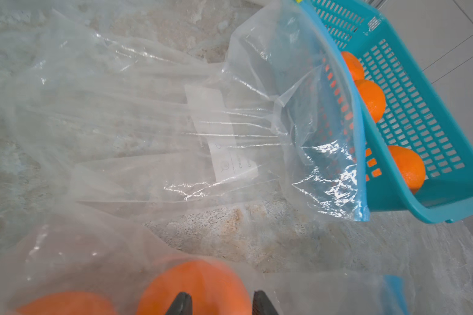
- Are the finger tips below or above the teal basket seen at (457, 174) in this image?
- Below.
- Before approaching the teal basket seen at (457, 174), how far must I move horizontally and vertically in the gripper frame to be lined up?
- 346 millimeters right, then 45 millimeters down.
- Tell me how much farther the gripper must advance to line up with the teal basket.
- ~210 millimeters.
